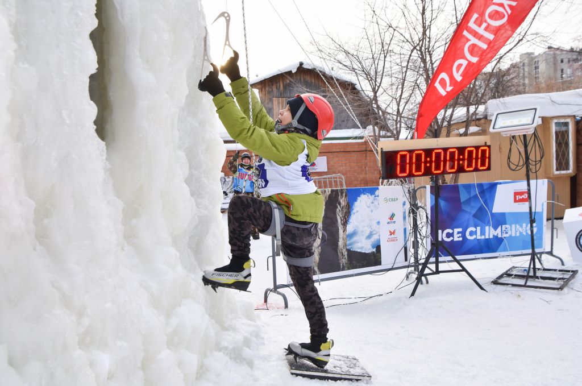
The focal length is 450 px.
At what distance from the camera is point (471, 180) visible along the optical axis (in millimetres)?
12414

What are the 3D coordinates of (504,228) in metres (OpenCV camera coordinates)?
(3.08, 0.52, 6.49)

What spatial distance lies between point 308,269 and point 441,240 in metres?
3.67

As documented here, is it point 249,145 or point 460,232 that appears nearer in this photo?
point 249,145

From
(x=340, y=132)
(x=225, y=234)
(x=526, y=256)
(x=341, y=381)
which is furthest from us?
(x=340, y=132)

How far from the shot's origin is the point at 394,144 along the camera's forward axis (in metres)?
5.31

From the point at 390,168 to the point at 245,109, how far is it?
2.54 m

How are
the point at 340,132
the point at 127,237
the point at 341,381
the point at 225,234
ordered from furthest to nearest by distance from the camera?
the point at 340,132 → the point at 225,234 → the point at 341,381 → the point at 127,237

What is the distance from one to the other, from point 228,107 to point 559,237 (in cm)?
926

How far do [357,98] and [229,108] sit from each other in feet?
32.4

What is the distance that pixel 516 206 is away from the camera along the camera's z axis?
6.51m

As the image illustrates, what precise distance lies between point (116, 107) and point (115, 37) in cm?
36

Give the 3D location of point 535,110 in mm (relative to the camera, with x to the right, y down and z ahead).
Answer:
(2945, -1001, 5434)

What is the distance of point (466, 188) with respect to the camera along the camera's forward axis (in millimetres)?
6285

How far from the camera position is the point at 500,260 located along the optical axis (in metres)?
7.67

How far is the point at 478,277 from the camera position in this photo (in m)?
6.32

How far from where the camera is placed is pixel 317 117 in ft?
9.88

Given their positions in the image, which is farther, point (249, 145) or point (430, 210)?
point (430, 210)

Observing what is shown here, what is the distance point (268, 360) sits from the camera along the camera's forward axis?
10.5 feet

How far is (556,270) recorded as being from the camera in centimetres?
598

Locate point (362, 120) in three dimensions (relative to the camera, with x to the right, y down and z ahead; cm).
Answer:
(209, -210, 1312)

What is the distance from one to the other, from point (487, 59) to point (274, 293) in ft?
13.1

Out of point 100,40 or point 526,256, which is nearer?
point 100,40
